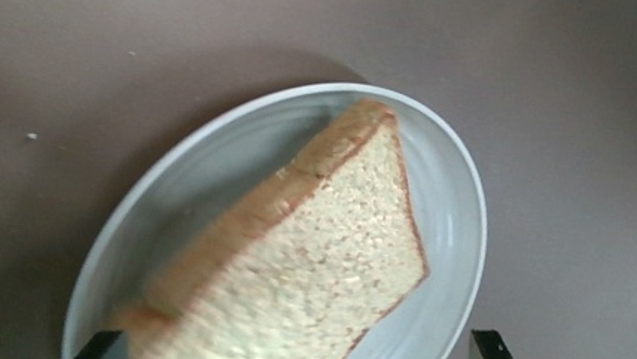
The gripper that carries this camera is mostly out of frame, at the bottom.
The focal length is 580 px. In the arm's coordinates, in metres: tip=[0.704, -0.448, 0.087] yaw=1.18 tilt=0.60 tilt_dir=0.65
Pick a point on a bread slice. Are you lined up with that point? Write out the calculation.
Bread slice: at (247, 322)
Going straight down, the gripper lands at: (249, 273)
Offset right in the picture ≈ -0.004 m
Offset up in the picture ≈ -0.018 m
Picture right, in the arm's axes = (cos(yaw), sin(yaw)) = (cos(1.18), sin(1.18)) = (0.381, 0.925)
Picture up, in the arm's axes = (-sin(yaw), cos(yaw)) = (-0.925, 0.381)
Move = offset right × picture right + offset up × picture up = -0.004 × (0.381, 0.925) + (-0.018) × (-0.925, 0.381) = (0.015, -0.011) m
Target = tip + move = (0.704, -0.448) + (0.015, -0.011) = (0.719, -0.459) m
Distance to move = √(0.015² + (-0.011)²) = 0.019 m
Lined up (within 0.02 m)? 0.019 < 0.02, so yes
